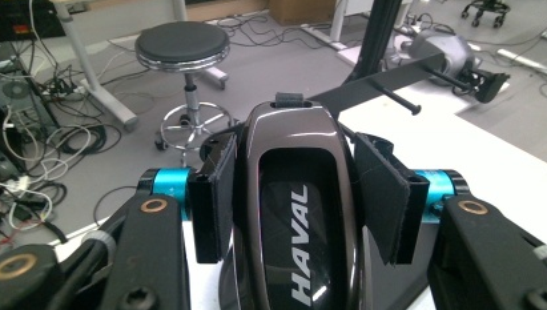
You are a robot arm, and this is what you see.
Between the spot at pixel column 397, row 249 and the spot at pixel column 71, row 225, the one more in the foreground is the spot at pixel column 397, row 249.
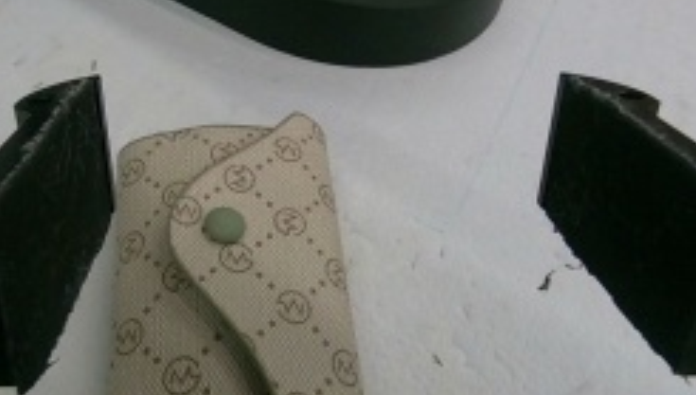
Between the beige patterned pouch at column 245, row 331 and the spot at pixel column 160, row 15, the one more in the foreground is the beige patterned pouch at column 245, row 331.
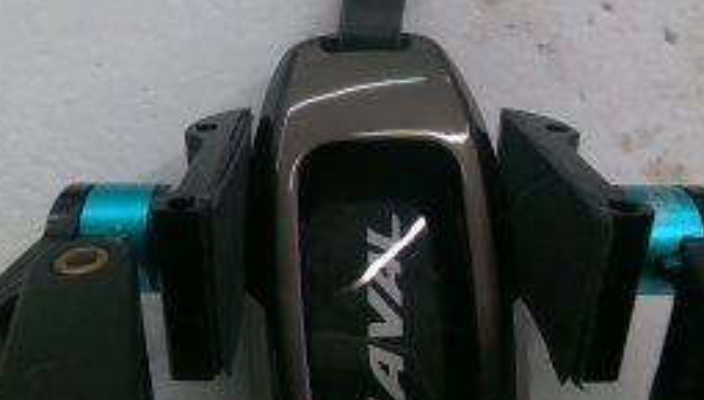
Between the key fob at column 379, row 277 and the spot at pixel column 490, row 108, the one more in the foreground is the key fob at column 379, row 277.
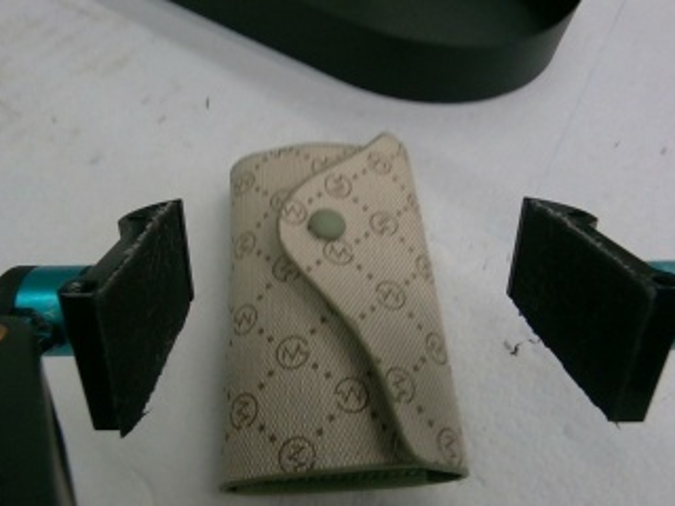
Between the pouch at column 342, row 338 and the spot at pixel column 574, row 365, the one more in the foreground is the spot at pixel column 574, row 365.
